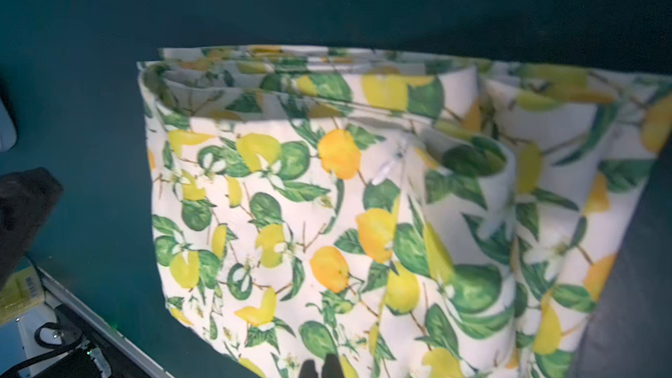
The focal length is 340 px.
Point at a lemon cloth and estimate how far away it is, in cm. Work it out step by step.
Location: (393, 201)
Opposite edges: (144, 106), (598, 297)
Apparent size = √((598 - 144)² + (297 - 106)²) = 493 px
Actual size ≈ 21.4 cm
Depth = focal length × actual size / apparent size = 340 × 21.4 / 493 = 14.8 cm
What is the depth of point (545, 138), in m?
0.108
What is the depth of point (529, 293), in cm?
12.8
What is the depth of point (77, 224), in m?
0.359
